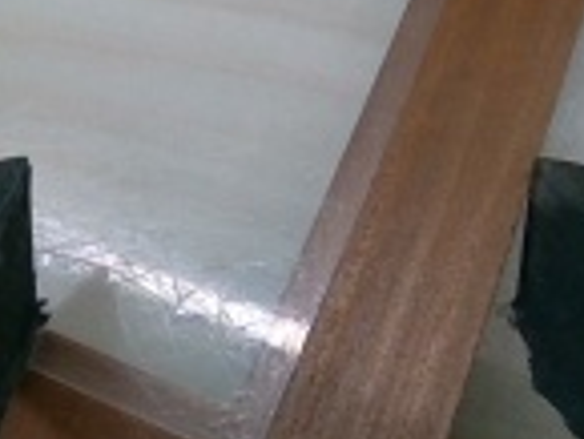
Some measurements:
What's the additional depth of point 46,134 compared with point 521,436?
2.5 cm
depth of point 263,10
16.2 cm
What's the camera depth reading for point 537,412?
13.7 cm
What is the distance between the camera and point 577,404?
9.1 cm
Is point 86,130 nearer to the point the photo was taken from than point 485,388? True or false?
false
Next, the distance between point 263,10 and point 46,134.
4.7 cm
